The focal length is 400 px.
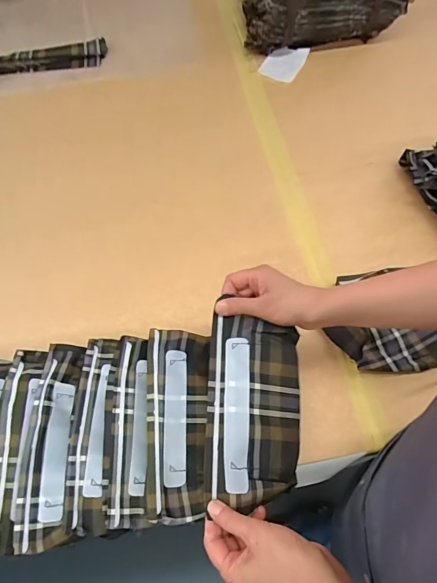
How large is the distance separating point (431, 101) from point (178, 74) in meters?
0.50

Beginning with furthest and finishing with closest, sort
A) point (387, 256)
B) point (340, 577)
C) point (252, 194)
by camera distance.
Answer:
point (252, 194), point (387, 256), point (340, 577)

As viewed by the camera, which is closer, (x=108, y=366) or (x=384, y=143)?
(x=108, y=366)

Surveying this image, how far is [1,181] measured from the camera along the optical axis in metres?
0.69

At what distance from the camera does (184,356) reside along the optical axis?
502mm

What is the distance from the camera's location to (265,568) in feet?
1.03

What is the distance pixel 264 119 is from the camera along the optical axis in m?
0.78

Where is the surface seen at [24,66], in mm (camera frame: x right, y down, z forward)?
(-391, -445, 885)

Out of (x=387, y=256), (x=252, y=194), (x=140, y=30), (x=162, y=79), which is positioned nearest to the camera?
(x=387, y=256)

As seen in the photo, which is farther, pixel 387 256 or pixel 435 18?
pixel 435 18

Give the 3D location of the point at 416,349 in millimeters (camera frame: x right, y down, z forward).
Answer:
(266, 80, 526)

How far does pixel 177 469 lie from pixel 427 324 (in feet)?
1.01

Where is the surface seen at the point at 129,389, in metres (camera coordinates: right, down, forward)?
(-0.109, 0.124, 0.481)

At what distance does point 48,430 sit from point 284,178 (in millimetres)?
546

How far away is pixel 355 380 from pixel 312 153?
426mm

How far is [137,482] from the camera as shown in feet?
1.39

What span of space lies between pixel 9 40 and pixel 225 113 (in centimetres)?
54.4

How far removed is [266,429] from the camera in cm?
40.8

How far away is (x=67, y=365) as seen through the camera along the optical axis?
1.665 ft

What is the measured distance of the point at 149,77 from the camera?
83.7cm

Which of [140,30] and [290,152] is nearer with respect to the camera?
[290,152]

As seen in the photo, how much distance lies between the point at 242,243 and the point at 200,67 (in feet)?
1.33

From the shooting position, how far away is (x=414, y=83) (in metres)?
0.86
